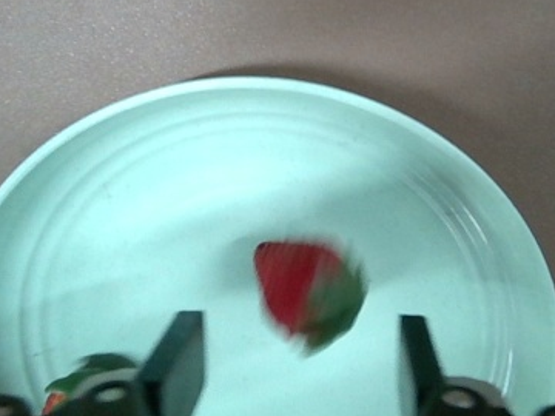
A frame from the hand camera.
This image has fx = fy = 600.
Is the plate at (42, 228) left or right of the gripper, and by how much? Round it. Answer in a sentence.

The lateral shift required before the jaws line up with the plate is 9 cm to the left.

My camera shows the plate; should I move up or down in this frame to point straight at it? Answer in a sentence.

To be aimed dead at the plate, I should move in my camera view up.

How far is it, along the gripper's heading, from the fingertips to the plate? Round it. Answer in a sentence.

The gripper's remaining advance to be level with the plate is 3 cm.

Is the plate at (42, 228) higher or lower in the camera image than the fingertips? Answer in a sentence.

In the camera image, the plate at (42, 228) appears higher than the fingertips.

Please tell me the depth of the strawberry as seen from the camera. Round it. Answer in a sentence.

From the lens, the strawberry is about 17 cm away.

